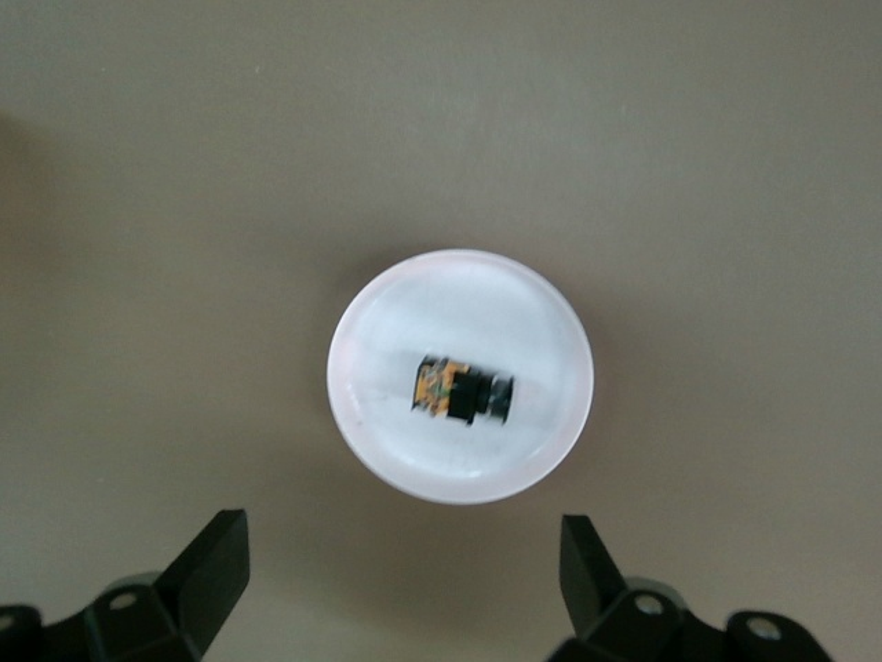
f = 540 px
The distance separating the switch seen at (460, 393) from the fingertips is 20 centimeters.
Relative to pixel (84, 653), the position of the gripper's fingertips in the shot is higher.
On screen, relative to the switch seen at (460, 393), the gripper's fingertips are lower.
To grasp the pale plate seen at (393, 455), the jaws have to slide left.
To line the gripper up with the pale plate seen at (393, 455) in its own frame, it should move 3 centimeters left and 6 centimeters down.
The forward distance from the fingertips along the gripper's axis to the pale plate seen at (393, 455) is 23 centimeters.
